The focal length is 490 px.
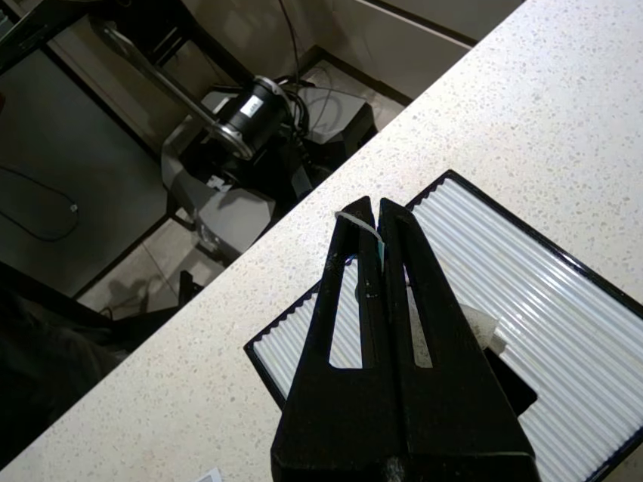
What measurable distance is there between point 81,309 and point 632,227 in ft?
4.471

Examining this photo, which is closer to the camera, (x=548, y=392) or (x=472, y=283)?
(x=548, y=392)

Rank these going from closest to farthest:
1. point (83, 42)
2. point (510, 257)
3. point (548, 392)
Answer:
point (548, 392) < point (510, 257) < point (83, 42)

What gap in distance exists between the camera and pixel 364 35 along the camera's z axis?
141.7 cm

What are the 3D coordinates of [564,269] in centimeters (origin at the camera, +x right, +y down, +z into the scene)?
(9.9, 1.1, 19.7)

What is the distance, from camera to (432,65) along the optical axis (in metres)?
1.225

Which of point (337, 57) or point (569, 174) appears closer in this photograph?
point (569, 174)

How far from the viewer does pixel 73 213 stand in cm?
161.8

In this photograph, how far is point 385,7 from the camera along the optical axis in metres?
1.225

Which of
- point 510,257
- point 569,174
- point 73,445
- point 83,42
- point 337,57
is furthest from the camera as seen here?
point 337,57

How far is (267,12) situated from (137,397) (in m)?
1.444

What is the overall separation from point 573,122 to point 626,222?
10.2 centimetres

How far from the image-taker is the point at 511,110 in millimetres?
429

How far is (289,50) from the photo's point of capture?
1.725m

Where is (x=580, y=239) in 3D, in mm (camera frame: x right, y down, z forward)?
(188, -1, 351)

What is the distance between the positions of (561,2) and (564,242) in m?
0.265

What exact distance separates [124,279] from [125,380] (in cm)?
139.6

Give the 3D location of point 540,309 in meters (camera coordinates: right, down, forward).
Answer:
(0.087, 0.027, 0.192)

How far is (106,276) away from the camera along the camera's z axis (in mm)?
1779

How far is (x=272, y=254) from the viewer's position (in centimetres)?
45.0

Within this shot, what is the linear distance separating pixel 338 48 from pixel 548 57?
1299 millimetres

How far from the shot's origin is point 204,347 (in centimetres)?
42.7

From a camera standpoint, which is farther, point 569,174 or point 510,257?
point 569,174
